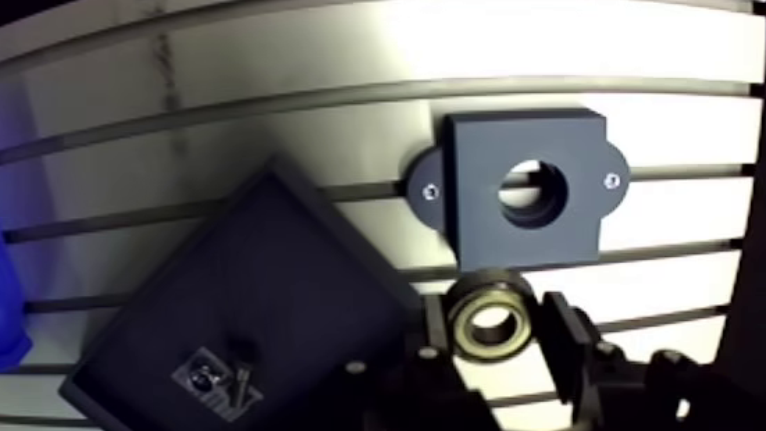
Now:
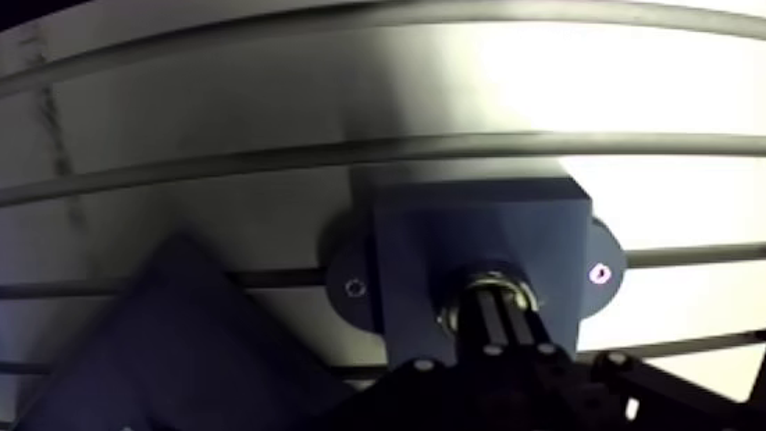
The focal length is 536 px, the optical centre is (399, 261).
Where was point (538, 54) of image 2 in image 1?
[559, 19]
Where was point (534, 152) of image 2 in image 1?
[557, 90]
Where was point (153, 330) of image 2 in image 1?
[244, 245]
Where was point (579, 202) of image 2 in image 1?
[598, 120]
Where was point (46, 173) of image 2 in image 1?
[155, 108]
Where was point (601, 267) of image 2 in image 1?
[612, 175]
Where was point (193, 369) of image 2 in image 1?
[278, 279]
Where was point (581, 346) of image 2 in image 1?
[596, 247]
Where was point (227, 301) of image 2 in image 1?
[323, 207]
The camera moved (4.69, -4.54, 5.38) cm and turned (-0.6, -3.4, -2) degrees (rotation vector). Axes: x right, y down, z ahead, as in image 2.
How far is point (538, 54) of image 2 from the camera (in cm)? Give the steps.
In image 1: (559, 19)
Lens distortion: too large to triangulate
Depth by eye ≈ 17.3 cm
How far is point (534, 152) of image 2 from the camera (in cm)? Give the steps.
In image 1: (557, 90)
Lens distortion: too large to triangulate
Depth by eye ≈ 19.3 cm
